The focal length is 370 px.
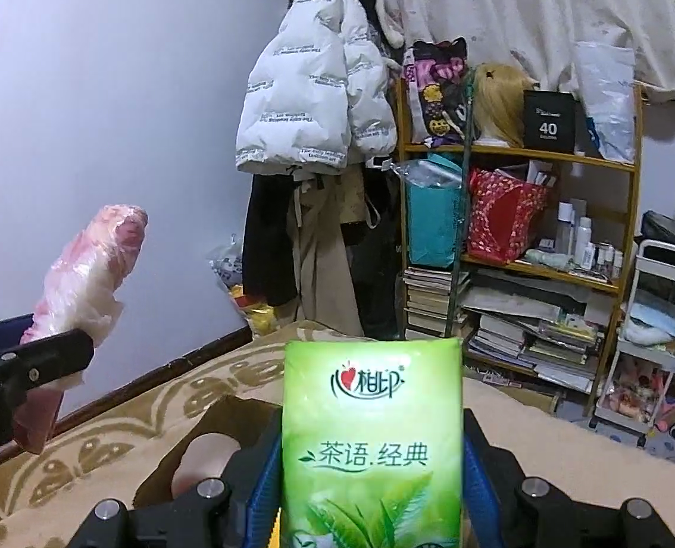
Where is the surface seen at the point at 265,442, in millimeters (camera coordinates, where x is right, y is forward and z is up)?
(-21, 94, -46)

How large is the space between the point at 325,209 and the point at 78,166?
2.782 ft

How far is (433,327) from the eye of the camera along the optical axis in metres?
1.140

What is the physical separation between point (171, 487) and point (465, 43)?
1.196 metres

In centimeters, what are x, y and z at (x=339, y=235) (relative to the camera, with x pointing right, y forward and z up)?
(0.6, 120.3, 12.7)

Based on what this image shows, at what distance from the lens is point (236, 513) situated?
66 mm

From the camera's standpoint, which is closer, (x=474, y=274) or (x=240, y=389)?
(x=240, y=389)

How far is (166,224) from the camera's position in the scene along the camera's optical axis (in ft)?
3.879

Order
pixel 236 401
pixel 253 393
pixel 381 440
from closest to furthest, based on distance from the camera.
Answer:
pixel 381 440, pixel 236 401, pixel 253 393

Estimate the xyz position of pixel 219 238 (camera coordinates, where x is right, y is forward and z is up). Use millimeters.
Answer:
(-441, 1329, 139)

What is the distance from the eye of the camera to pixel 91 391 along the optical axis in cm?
105.4

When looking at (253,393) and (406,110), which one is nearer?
(253,393)

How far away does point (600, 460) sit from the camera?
308mm

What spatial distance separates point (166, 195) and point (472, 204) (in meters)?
0.988

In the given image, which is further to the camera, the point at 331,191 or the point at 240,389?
the point at 331,191

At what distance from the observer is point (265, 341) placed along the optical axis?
2.225 ft

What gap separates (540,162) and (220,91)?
1.106 meters

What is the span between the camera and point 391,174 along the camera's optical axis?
1258 millimetres

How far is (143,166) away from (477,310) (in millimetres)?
1189

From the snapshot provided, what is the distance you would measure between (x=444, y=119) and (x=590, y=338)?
76.1 centimetres

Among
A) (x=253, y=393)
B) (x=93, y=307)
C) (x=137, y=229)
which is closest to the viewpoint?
(x=93, y=307)

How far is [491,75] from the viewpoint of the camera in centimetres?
87.4

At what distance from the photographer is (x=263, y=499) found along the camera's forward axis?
0.075m
